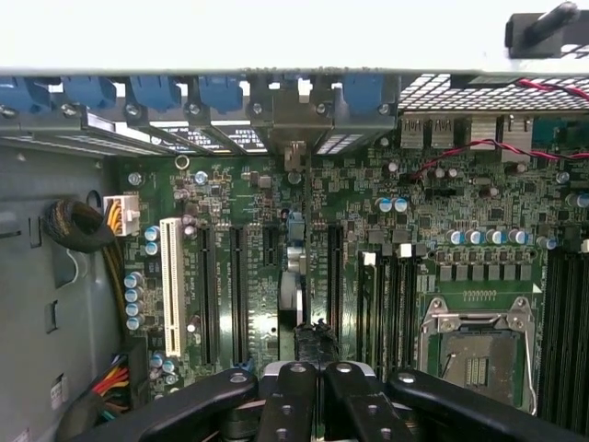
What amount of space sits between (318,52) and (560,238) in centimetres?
23.3

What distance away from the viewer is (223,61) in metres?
0.08

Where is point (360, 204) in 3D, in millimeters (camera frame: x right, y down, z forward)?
(42, -13, 229)

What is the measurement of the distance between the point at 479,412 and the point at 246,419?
0.05 meters

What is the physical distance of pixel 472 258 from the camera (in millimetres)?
232

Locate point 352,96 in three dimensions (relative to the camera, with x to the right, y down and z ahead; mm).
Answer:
(18, -38, 107)

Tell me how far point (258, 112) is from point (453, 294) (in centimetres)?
18.4

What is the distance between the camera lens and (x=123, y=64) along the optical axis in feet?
0.25

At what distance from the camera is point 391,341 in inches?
9.32

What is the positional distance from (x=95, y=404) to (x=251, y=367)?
0.299ft

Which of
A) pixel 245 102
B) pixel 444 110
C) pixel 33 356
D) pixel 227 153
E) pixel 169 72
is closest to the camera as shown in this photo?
pixel 169 72

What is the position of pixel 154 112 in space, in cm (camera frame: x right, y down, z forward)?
(-4.5, -3.7, 11.7)

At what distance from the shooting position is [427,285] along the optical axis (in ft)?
0.77

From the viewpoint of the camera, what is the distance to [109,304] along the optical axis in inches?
8.91

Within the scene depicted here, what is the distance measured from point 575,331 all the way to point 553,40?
0.772ft

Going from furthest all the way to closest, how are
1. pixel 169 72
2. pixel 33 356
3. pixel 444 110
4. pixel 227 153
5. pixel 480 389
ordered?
1. pixel 480 389
2. pixel 227 153
3. pixel 444 110
4. pixel 33 356
5. pixel 169 72

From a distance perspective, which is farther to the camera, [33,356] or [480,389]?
[480,389]

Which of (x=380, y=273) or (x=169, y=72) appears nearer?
(x=169, y=72)

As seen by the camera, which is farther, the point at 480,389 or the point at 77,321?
the point at 480,389

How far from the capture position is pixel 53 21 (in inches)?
2.94

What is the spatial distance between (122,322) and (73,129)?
154 millimetres

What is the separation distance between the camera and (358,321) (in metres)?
0.24

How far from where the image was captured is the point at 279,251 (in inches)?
9.06
